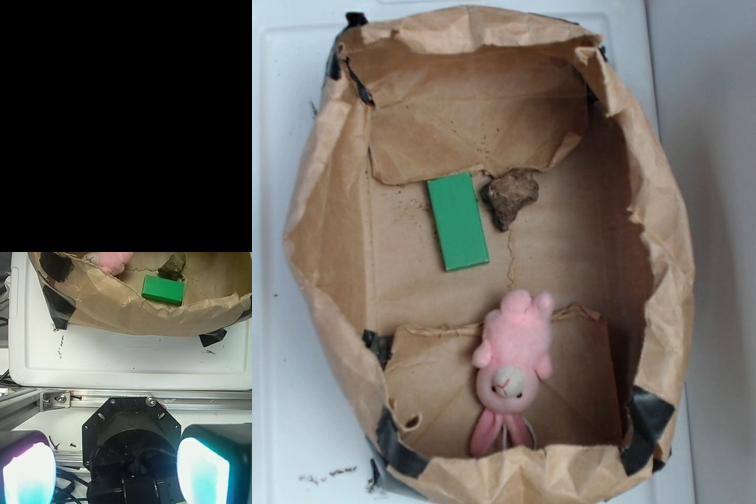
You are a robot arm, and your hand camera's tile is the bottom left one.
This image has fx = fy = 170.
Q1. Q: distance between the spot at pixel (149,271) and the spot at pixel (95,401) in millimeters?
A1. 219 mm

Q2. Between the spot at pixel (162,340) and the spot at pixel (177,342), what's the distance in millimeters?
A2. 24 mm

Q3. For this image, determine the depth of the spot at pixel (162,340). I need it in millimeters.
A3. 276 mm

